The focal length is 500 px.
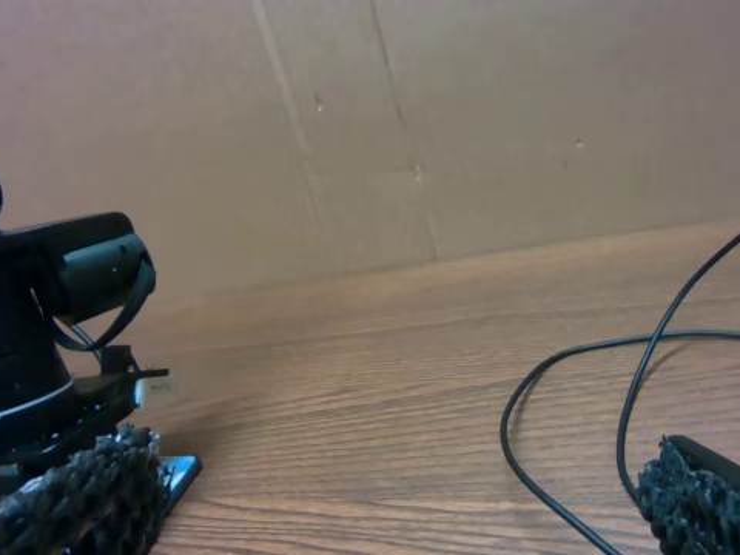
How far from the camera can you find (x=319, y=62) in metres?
0.596

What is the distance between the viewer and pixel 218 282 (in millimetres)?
794

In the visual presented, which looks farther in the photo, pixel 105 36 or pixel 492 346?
pixel 105 36

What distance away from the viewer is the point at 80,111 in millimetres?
743

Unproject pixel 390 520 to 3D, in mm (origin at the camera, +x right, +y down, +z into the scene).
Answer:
(14, 151, 312)

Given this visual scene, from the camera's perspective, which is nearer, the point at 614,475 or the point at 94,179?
the point at 614,475

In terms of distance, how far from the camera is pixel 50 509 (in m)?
0.069

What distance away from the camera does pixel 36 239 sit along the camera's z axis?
1.089 feet

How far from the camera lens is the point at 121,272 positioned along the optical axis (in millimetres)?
362

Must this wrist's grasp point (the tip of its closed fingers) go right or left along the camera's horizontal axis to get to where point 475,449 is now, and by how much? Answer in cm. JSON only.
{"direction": "right", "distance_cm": 6.5}

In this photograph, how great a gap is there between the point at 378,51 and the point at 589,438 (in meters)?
0.461

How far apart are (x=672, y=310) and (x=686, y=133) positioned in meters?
0.219

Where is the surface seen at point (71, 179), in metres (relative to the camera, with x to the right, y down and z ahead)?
(-0.454, -0.150, 0.805)

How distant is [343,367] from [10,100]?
67.3 centimetres

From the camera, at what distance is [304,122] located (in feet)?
2.081

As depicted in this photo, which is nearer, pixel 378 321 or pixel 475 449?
pixel 475 449

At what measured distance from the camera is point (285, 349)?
56.1 cm

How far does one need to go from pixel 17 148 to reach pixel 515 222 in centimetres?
76.0

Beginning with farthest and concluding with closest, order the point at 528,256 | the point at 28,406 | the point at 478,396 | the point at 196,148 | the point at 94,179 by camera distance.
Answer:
the point at 94,179 → the point at 196,148 → the point at 528,256 → the point at 478,396 → the point at 28,406

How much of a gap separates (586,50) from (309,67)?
0.314 metres

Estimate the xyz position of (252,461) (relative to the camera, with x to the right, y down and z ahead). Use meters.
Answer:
(-0.092, 0.146, 0.407)

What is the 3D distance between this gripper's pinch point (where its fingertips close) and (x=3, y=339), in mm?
321

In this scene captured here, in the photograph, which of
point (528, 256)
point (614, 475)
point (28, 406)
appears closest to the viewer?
point (614, 475)

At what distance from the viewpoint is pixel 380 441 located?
38.0 cm

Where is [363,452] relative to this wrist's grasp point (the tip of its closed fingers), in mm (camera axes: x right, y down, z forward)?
(-13, 96, 280)

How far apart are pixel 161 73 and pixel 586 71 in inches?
20.78

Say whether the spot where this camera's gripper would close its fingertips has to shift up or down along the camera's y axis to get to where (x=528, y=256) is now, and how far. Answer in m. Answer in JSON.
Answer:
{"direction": "up", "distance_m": 0.059}
